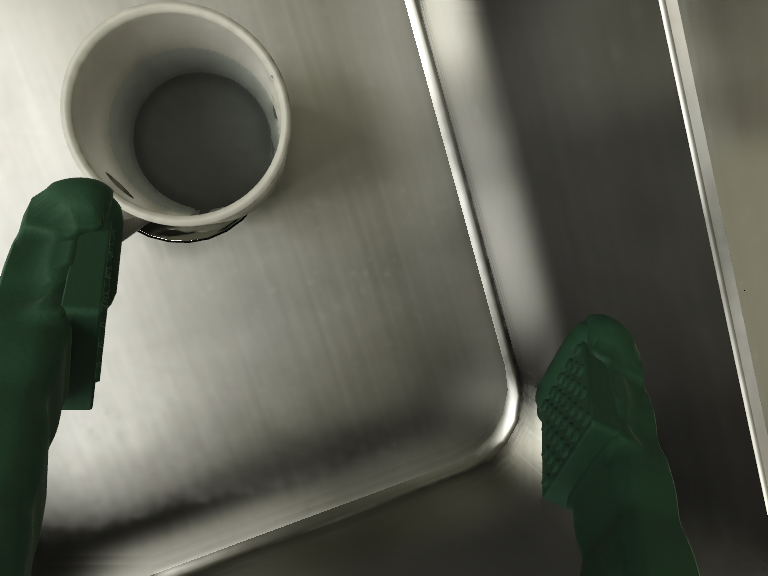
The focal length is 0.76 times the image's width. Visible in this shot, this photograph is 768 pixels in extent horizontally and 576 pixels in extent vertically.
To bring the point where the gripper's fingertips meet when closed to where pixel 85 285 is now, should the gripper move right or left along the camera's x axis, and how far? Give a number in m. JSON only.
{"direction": "left", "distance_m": 0.040}

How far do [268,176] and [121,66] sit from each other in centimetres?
7.9

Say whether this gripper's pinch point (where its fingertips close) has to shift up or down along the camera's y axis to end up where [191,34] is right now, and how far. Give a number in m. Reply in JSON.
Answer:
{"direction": "up", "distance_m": 0.103}

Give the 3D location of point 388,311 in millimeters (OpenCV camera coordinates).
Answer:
(3, 13, 330)

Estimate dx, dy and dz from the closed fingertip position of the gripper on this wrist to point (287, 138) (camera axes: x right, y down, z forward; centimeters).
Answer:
(-2.8, -5.9, 8.3)

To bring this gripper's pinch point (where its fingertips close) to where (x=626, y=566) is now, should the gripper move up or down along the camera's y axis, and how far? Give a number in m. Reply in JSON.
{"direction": "down", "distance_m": 0.036}

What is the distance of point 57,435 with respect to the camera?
307 mm

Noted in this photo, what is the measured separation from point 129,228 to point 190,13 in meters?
0.109

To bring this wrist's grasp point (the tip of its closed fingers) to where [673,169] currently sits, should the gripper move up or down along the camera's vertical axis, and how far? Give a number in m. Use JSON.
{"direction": "up", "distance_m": 0.039}

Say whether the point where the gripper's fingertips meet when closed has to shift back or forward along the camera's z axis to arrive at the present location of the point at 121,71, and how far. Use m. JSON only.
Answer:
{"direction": "forward", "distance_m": 0.101}

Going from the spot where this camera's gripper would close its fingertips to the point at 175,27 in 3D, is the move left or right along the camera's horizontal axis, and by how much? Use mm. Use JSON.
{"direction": "left", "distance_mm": 72}

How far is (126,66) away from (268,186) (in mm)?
82

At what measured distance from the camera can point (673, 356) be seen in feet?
0.664

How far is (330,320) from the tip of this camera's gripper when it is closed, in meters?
0.191

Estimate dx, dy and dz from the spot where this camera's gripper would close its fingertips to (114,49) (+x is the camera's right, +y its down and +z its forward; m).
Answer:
(-0.093, -0.092, 0.083)

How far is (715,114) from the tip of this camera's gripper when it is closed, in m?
0.115

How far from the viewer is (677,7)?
6.20 inches

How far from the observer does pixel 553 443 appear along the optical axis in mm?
122

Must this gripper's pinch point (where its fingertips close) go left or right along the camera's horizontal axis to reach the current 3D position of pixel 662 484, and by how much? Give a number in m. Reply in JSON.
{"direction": "right", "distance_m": 0.054}

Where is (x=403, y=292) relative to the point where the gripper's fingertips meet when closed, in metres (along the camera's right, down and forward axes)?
(0.018, -0.001, 0.194)
